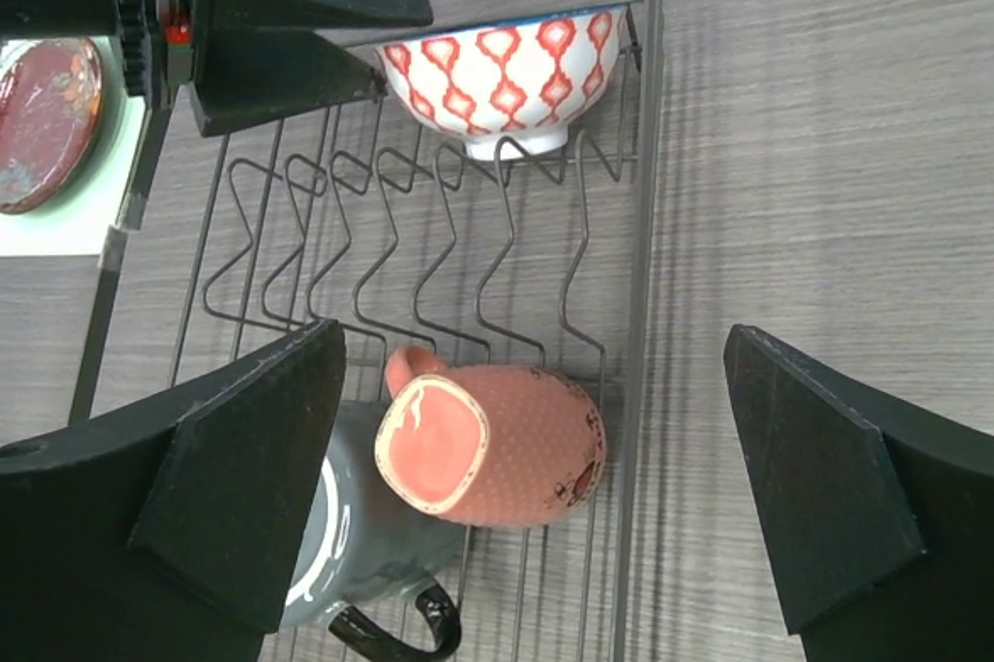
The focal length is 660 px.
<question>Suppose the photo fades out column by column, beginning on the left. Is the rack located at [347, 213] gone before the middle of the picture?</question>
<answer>Yes</answer>
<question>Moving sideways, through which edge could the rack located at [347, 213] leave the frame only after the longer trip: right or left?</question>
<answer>Right</answer>
